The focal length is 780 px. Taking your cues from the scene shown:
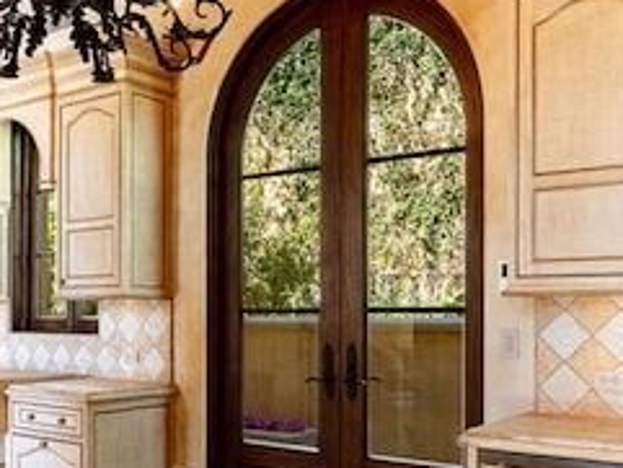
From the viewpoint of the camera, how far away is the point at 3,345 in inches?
204

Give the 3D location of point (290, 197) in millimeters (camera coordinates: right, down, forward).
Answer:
(-109, -174, 4093)

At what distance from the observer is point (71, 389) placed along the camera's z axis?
4.04 m

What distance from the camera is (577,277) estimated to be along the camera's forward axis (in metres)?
2.76

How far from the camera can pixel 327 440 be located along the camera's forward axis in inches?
150

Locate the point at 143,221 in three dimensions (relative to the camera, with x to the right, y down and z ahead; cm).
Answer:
(-92, -6, 427)

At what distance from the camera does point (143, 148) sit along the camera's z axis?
4327 millimetres

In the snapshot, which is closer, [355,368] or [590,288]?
[590,288]

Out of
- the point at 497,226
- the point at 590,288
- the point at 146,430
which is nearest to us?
the point at 590,288

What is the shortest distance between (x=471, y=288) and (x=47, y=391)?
224 centimetres

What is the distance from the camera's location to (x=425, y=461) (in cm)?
352

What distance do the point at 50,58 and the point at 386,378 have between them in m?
2.59

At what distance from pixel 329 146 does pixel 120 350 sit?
179cm

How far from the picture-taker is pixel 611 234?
2.70 metres

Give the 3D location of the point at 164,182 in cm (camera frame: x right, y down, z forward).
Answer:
(-83, -28, 445)

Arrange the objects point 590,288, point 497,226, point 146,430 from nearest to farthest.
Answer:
point 590,288 < point 497,226 < point 146,430

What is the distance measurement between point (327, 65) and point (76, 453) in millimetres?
2335

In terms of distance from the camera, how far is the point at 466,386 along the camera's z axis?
11.2 feet

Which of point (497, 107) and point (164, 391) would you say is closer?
point (497, 107)

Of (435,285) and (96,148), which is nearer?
(435,285)

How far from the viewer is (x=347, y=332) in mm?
3793

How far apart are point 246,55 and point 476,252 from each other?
1732 mm

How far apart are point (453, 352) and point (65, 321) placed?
106 inches
